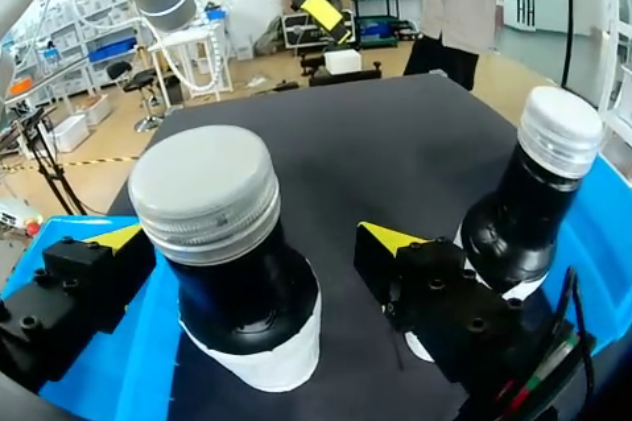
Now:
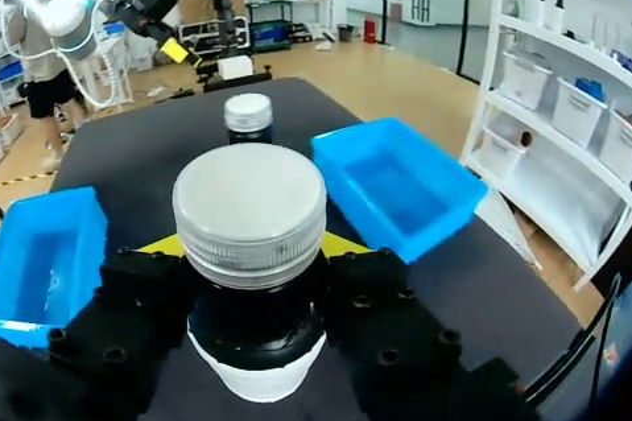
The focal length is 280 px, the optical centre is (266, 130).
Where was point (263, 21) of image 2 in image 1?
[368, 16]
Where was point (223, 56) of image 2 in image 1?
[330, 49]
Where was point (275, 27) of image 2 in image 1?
[380, 22]
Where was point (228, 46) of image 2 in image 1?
[336, 39]
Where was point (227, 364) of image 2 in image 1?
on the gripper
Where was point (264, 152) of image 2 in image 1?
moved
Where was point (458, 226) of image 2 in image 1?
out of view
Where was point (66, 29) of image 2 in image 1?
out of view
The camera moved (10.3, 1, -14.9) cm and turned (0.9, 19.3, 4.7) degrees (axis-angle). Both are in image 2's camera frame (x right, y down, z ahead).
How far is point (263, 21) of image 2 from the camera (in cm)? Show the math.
In image 1: (368, 16)
Lens distortion: too large to triangulate
Estimated depth ≈ 415.8 cm
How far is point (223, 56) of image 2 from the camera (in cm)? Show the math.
In image 1: (330, 49)
Lens distortion: small
Corrected for the turn = (330, 49) rotated by (-0.9, -19.3, -4.7) degrees = (228, 54)
Shift in x = 228 - 223 = 5 px, too small to triangulate
Estimated depth ≈ 266.5 cm
